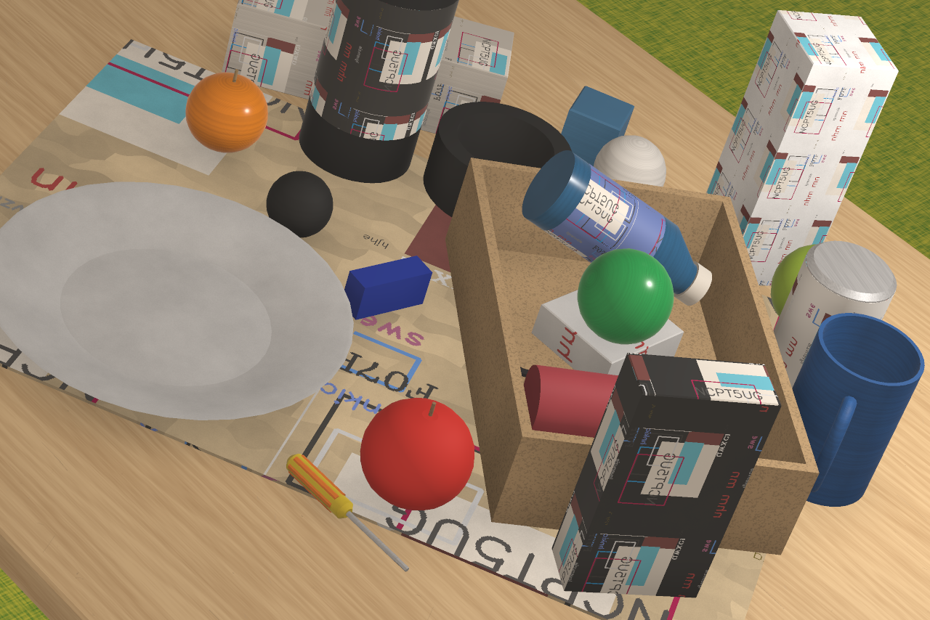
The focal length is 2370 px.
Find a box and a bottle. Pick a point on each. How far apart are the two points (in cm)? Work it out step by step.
Box: at (664, 475), depth ≈ 143.9 cm
Bottle: at (609, 221), depth ≈ 165.8 cm
Difference across the image ≈ 16.3 cm
Depth difference = 165.8 - 143.9 = 21.9 cm
Total distance = √(difference across the image² + depth difference²) = √(16.3² + 21.9²) = 27.3 cm
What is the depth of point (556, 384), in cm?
157.5
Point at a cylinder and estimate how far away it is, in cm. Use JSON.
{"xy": [567, 399], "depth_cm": 157.4}
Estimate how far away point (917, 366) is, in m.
1.595
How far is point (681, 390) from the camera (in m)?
1.404
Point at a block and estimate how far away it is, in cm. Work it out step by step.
Position in the image: (595, 123)
Opposite edges: (567, 116), (616, 136)
Span in the image = √((616 - 567)² + (136 - 116)²) = 53 px
Real span ≈ 4.2 cm
Distance = focal length × real span / span in the image = 2370 × 4.2 / 53 = 187.8 cm
